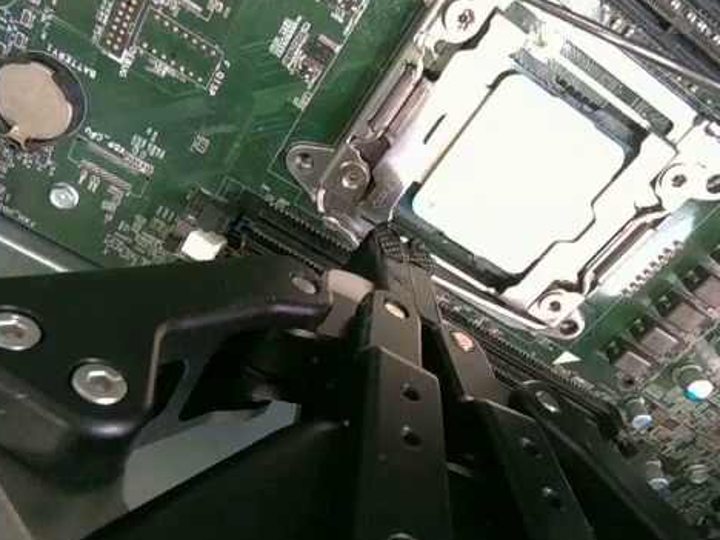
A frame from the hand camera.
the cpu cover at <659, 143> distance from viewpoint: 15.2 cm
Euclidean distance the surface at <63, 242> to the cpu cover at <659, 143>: 16.5 cm
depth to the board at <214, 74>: 15.4 cm
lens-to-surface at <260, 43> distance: 15.1 cm
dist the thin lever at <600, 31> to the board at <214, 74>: 9.3 cm
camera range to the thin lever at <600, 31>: 14.5 cm
